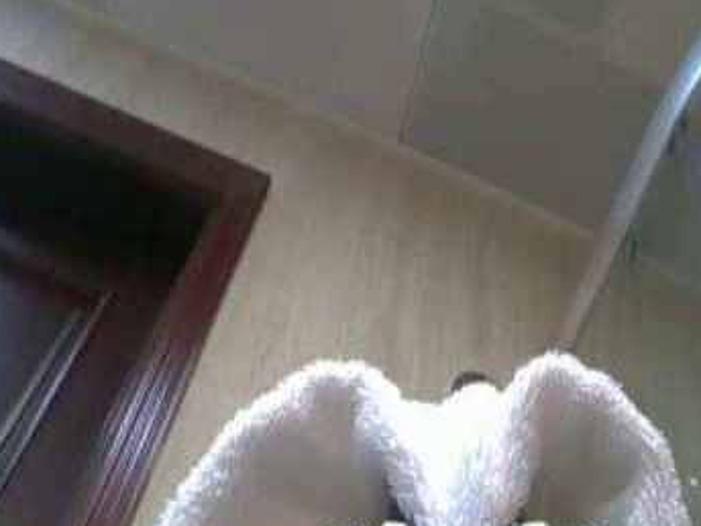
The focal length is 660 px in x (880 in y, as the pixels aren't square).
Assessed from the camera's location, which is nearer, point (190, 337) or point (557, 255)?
point (190, 337)

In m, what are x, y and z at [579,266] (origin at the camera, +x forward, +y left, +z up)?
(1.224, -0.441, -0.003)

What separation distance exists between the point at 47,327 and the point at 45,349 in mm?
33

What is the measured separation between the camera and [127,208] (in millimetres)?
1119

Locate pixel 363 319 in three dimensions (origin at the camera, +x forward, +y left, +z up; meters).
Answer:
(1.024, -0.025, -0.065)

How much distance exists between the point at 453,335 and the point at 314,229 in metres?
0.266

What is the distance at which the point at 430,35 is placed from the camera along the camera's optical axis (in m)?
1.178

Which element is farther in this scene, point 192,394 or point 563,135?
point 563,135

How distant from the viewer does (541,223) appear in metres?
1.271

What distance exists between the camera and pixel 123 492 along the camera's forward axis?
0.768 meters

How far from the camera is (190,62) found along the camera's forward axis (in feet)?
4.268

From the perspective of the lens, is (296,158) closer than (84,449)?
No

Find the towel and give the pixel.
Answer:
[455,453]

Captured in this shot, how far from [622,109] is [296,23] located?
0.600 metres

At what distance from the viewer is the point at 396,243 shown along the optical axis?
1143mm

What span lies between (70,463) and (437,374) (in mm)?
510

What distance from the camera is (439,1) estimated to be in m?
1.149

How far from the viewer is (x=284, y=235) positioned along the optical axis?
109.1 centimetres
